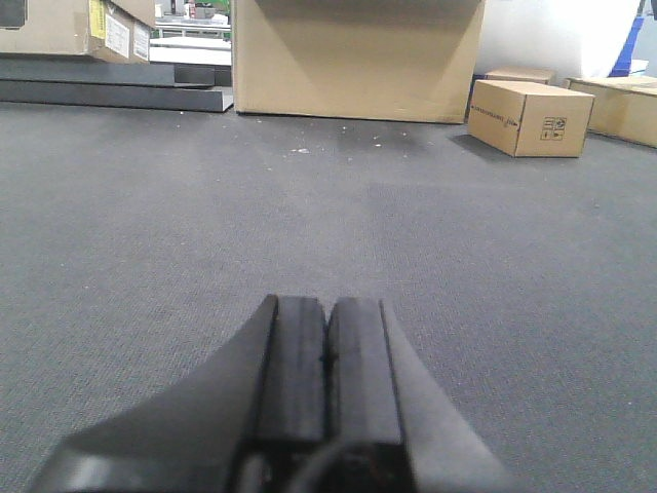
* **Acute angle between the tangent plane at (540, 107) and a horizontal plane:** 87°
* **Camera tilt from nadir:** 64°
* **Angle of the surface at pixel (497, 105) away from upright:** 2°
